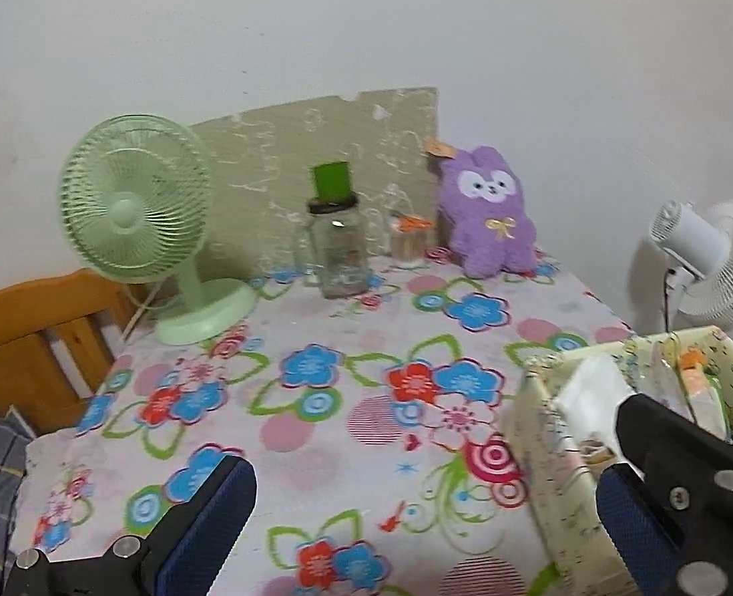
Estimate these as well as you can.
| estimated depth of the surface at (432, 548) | 24.6 cm |
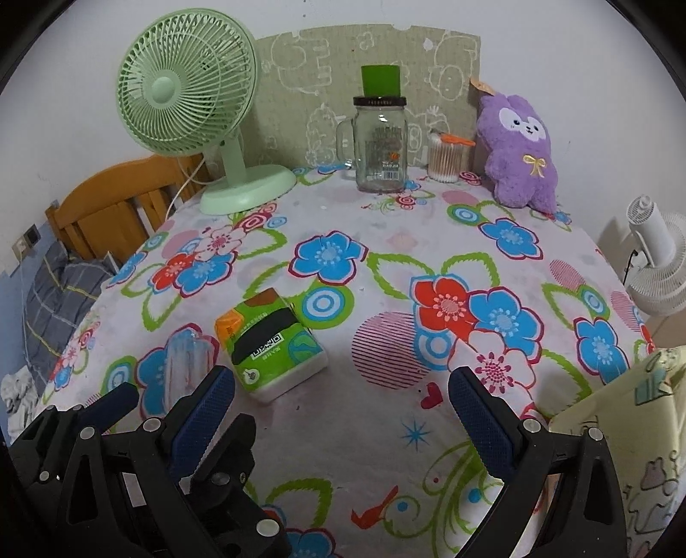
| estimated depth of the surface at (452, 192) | 35.1 cm |
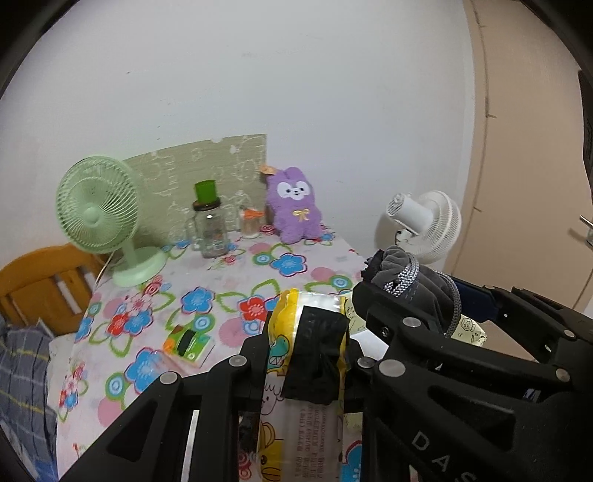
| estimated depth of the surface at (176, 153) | 50.6 cm |
